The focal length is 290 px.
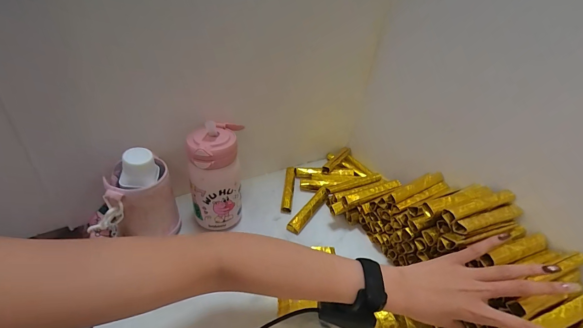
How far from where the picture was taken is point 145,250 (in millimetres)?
252

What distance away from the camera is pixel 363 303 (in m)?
0.325

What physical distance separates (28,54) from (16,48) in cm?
1.1

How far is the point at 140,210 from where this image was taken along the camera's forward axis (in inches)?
16.41

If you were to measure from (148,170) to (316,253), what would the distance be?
25.6 cm

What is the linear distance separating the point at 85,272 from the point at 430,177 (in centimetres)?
50.6

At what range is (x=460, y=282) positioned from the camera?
34.1cm

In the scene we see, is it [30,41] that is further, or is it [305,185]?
[305,185]

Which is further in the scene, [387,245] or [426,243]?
[387,245]

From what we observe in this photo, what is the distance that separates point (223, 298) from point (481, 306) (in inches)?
12.63

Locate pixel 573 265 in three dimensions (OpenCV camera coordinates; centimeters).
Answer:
(35.9, 13.0, 36.5)

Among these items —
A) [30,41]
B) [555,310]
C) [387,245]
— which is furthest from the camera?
[387,245]

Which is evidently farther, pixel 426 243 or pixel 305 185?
pixel 305 185

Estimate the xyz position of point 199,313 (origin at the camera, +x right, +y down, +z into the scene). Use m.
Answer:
(-0.125, 0.203, 0.388)

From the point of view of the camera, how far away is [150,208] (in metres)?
0.420

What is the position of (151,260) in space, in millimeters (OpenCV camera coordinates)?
(-122, 84, 249)

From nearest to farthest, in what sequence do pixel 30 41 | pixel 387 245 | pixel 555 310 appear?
pixel 30 41 → pixel 555 310 → pixel 387 245

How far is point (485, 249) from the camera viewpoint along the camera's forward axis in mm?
344

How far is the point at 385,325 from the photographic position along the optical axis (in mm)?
401

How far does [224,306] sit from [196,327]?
42 mm

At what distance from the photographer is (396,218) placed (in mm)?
457

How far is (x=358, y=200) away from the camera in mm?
517

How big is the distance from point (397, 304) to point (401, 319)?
98 millimetres
